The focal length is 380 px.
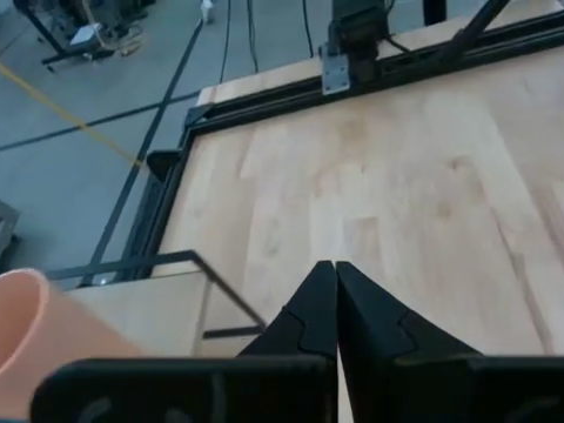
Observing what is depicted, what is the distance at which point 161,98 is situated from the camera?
2982mm

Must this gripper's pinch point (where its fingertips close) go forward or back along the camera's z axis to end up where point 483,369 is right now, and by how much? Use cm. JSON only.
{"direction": "back", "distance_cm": 7.5}

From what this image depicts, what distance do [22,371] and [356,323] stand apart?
203 mm

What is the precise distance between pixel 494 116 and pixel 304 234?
1.097ft

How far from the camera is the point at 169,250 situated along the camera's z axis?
610mm

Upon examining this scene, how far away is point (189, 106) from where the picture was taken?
9.121 feet

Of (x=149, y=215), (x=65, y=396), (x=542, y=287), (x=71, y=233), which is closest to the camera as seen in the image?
(x=65, y=396)

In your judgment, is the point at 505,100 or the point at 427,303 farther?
the point at 505,100

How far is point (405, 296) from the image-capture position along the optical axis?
1.401 ft

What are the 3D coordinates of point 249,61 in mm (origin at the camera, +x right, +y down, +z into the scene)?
(-243, -1136, 2901)

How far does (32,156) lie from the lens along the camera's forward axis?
3071 millimetres

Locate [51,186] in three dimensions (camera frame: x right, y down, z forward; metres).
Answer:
(-1.581, -0.173, 2.667)

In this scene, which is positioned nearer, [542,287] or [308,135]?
[542,287]

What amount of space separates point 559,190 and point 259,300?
0.395 meters

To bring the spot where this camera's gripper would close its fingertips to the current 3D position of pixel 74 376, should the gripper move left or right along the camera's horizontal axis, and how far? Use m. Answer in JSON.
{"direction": "left", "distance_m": 0.035}

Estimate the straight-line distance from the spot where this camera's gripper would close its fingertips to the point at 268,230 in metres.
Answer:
0.459

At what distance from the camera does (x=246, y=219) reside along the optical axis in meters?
0.596

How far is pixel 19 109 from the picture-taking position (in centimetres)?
385.0

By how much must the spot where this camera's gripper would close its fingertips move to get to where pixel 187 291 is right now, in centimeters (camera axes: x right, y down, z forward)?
(-10.1, 5.3, 24.1)

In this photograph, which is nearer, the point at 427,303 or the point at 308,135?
the point at 427,303

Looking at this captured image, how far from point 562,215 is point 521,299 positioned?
0.122 meters

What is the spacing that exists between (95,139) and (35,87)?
1923 millimetres

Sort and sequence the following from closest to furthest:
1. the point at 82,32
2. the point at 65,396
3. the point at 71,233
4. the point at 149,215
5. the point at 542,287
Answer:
the point at 65,396, the point at 542,287, the point at 149,215, the point at 71,233, the point at 82,32

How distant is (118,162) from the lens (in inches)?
101.18

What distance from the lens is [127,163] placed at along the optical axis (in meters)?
2.519

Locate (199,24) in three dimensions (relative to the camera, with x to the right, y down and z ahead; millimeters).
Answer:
(-809, -1837, 3762)

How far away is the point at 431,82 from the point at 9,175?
3300mm
